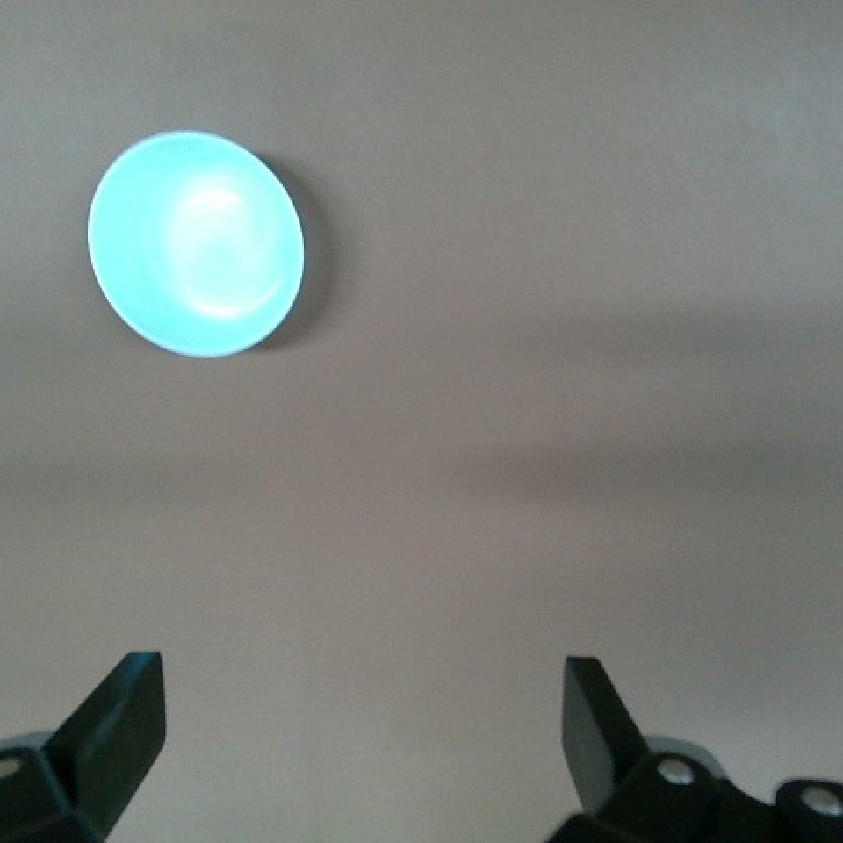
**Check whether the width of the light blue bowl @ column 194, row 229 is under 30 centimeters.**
yes

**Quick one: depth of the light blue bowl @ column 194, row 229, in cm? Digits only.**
40.3

